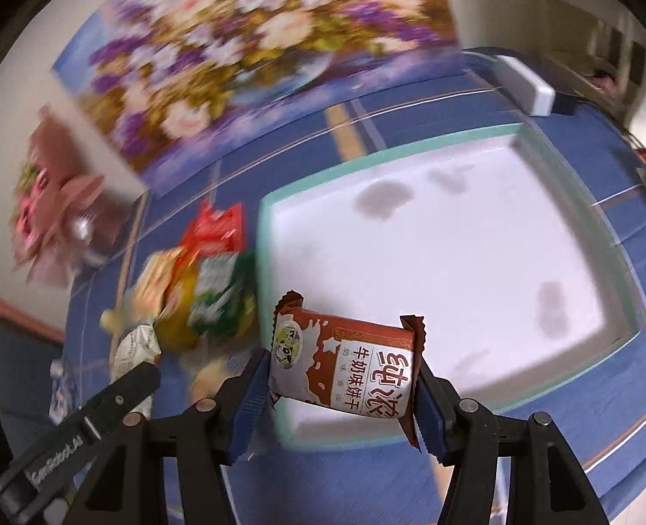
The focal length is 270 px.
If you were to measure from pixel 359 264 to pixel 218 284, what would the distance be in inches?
4.92

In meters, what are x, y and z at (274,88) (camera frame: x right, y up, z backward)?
(-0.074, 0.259, -0.331)

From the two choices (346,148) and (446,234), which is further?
(346,148)

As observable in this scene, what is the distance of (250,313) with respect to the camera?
0.230m

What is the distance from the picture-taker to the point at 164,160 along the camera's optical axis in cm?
39.0

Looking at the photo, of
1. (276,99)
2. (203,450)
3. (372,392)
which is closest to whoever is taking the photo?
(203,450)

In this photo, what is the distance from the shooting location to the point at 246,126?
1.226ft

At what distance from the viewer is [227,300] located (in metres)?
0.216

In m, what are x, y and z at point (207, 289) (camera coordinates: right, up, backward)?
(-0.105, -0.023, -0.225)

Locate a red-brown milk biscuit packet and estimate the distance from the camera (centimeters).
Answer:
[347, 367], 9.4 centimeters

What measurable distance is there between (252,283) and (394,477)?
0.682 ft

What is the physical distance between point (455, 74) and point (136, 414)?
20.08 inches

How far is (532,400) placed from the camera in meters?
0.132

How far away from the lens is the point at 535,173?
0.200 metres

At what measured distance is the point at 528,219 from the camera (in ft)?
0.619

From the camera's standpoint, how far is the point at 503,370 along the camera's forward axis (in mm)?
152

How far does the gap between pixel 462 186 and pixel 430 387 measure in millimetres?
213

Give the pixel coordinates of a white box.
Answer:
[525, 85]

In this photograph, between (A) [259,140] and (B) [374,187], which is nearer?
(B) [374,187]
